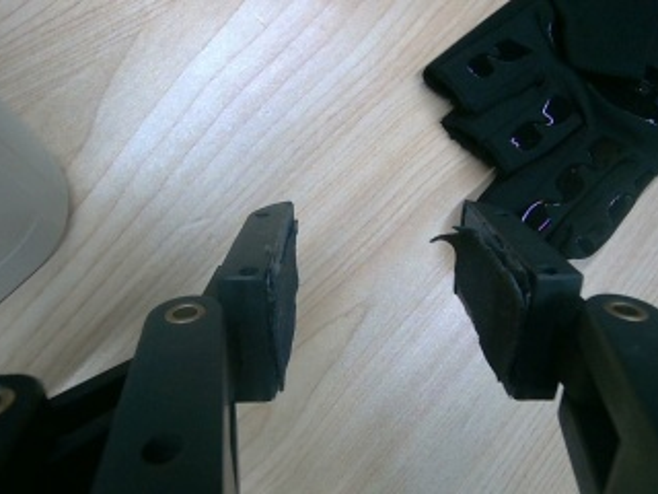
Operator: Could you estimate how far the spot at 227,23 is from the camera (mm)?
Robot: 179 mm
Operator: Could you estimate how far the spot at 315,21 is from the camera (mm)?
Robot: 184 mm
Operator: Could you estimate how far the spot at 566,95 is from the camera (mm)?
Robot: 175 mm
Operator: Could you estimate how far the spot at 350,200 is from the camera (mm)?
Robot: 170 mm
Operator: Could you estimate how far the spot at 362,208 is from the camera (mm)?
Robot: 170 mm
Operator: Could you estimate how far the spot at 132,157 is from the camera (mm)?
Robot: 163 mm
